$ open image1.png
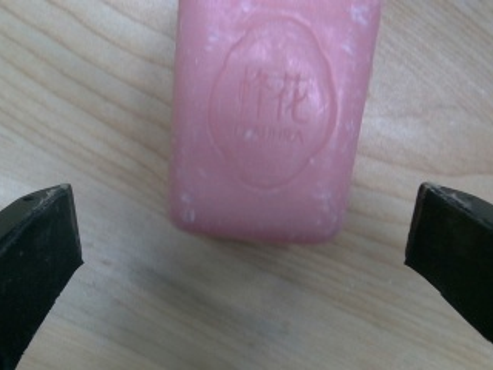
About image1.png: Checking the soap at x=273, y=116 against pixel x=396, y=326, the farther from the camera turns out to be pixel x=396, y=326.
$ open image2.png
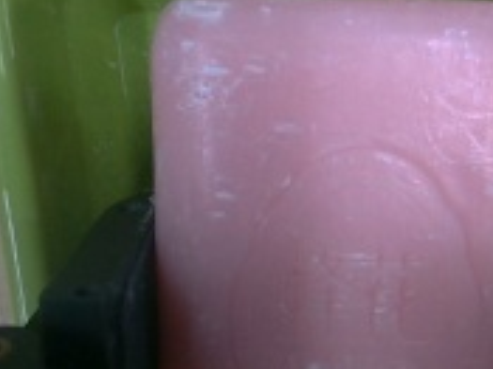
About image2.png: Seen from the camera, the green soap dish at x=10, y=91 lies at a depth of 0.091 m.
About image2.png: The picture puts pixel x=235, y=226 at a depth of 0.071 m.
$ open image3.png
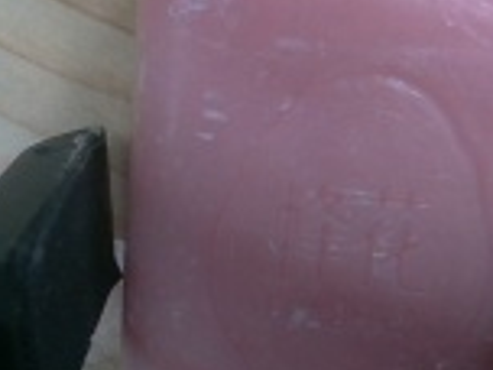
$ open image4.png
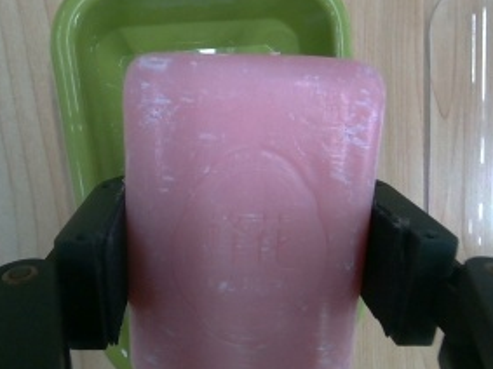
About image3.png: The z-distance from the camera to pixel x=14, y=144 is 0.104 m.
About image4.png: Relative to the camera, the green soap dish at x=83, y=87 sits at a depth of 0.108 m.
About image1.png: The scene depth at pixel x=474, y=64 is 0.110 m.
